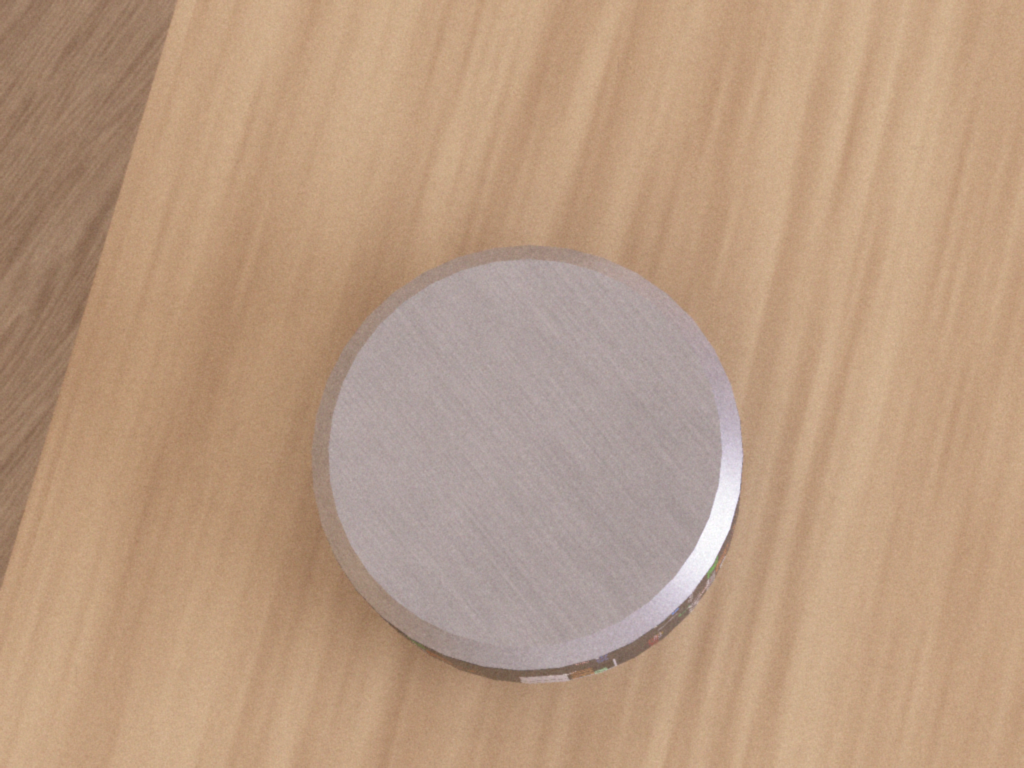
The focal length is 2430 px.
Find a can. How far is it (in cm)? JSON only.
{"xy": [529, 463], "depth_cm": 47.3}
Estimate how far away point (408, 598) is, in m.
0.47
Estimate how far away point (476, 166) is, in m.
0.52
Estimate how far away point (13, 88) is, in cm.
212.5
